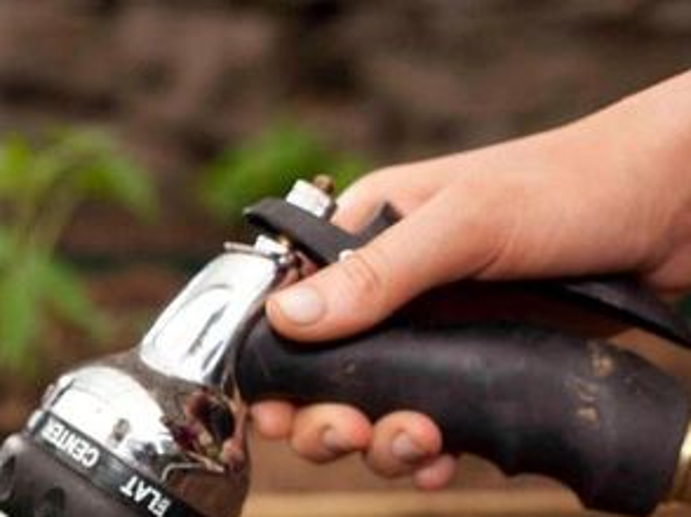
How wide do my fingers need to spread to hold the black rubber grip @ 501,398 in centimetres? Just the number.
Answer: 3.6
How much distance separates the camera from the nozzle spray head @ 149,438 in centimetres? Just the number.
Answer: 63.6
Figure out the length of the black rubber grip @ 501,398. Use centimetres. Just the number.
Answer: 11.9
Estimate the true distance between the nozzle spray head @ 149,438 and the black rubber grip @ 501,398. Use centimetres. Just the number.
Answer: 10.3
